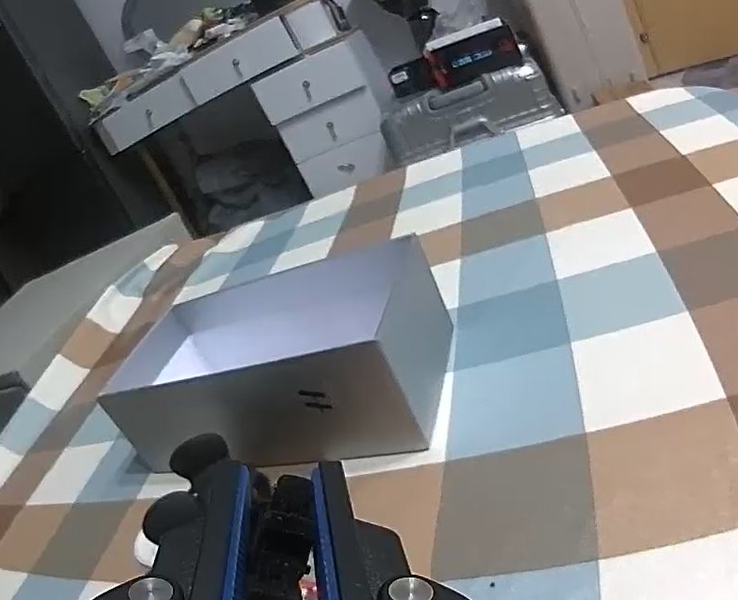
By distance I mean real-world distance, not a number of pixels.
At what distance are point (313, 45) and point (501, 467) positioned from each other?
5.524 feet

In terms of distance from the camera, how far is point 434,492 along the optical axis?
234 millimetres

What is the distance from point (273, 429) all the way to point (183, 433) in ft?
0.193

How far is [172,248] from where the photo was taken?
726 millimetres

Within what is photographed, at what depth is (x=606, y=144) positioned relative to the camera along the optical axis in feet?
1.536

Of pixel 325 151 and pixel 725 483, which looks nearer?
pixel 725 483

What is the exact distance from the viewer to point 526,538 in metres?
0.196

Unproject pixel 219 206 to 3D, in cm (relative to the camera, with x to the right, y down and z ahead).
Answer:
(-55.4, -35.8, 210.1)

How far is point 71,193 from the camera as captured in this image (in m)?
2.003

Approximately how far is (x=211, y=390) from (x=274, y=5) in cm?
171.1

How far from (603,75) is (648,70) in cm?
63.0

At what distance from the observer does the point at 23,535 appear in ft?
1.058

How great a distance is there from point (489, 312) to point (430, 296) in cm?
4.9

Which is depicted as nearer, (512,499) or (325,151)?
(512,499)

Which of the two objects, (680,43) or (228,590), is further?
(680,43)

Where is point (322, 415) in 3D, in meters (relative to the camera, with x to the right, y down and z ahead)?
(-0.021, 0.053, 0.262)

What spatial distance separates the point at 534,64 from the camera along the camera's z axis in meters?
1.392

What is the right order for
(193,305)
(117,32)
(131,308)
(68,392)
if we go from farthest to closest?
(117,32), (131,308), (68,392), (193,305)

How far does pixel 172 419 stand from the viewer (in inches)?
11.58

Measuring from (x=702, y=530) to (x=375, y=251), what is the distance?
0.219 m

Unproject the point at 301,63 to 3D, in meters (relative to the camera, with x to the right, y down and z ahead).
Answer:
(-0.191, -0.737, 1.677)

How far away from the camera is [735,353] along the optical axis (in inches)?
8.70

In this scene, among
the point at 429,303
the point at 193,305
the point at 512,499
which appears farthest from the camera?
the point at 193,305
